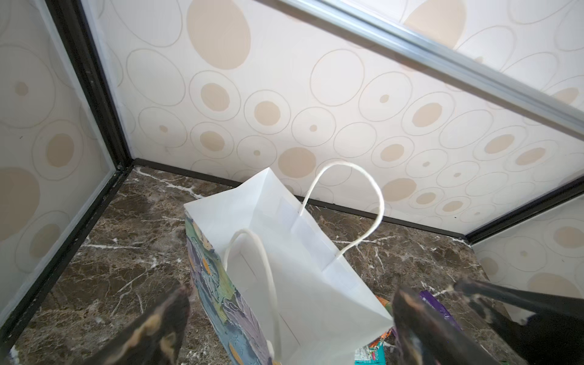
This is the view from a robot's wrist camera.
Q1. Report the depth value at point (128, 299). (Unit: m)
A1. 0.351 m

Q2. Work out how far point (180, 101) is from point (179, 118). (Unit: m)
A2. 0.042 m

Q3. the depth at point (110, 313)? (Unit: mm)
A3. 333 mm

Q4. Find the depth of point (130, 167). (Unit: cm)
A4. 51.4 cm

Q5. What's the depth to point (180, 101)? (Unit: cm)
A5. 43.1 cm

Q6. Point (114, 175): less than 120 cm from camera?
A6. yes

